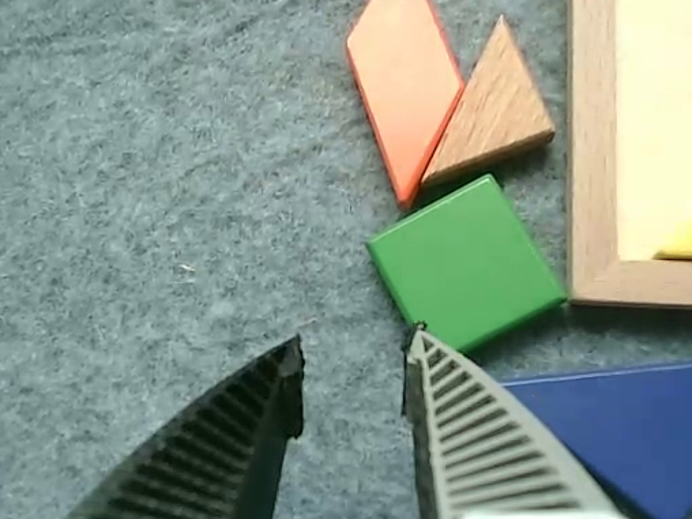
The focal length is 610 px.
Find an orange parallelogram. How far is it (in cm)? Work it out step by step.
Location: (407, 75)
Edges: (360, 92), (453, 59)
Size in pixels = √((453 - 360)² + (92 - 59)²) = 99 px
Actual size ≈ 2.5 cm
Distance from the camera = focal length × actual size / size in pixels = 610 × 2.5 / 99 = 15.4 cm
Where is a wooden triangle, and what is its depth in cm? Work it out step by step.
Location: (501, 119)
Edges: (461, 99), (550, 141)
Size in pixels = √((550 - 461)² + (141 - 99)²) = 98 px
Actual size ≈ 2.4 cm
Distance from the camera = focal length × actual size / size in pixels = 610 × 2.4 / 98 = 14.9 cm
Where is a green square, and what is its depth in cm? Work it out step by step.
Location: (462, 266)
Edges: (399, 306), (528, 235)
Size in pixels = √((528 - 399)² + (306 - 235)²) = 147 px
Actual size ≈ 3.4 cm
Distance from the camera = focal length × actual size / size in pixels = 610 × 3.4 / 147 = 14.1 cm
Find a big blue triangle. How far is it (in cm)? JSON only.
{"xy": [655, 429], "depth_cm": 12.9}
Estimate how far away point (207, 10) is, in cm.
18.8
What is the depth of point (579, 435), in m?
0.13
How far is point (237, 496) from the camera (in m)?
0.08
